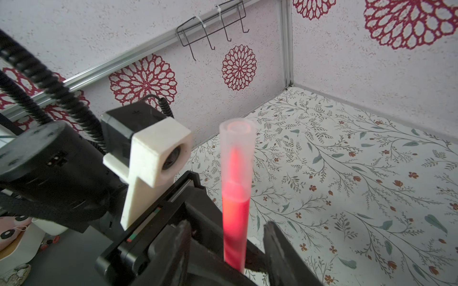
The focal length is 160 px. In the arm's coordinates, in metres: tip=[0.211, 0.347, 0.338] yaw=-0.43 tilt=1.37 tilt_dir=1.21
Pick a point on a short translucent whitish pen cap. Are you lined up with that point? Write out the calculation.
Short translucent whitish pen cap: at (236, 169)
Going straight down, the gripper lands at: (225, 230)
Gap right in the image ~ 0.018 m
Gap up in the image ~ 0.007 m
Image right, in the arm's axes = (cos(yaw), sin(yaw)) = (cos(-0.43), sin(-0.43)) = (0.909, -0.417)
Image up, in the arm's axes = (-sin(yaw), cos(yaw)) = (0.417, 0.909)
Move = gap right * image right + gap up * image up = 0.018 * (0.909, -0.417) + 0.007 * (0.417, 0.909) = (0.019, -0.001) m
Goal = tip + move = (0.211, 0.347) + (0.019, -0.001) = (0.230, 0.346) m
Length of the move = sqrt(0.019**2 + (-0.001)**2) = 0.019 m
Lined up (within 0.02 m)? 0.019 < 0.02, so yes
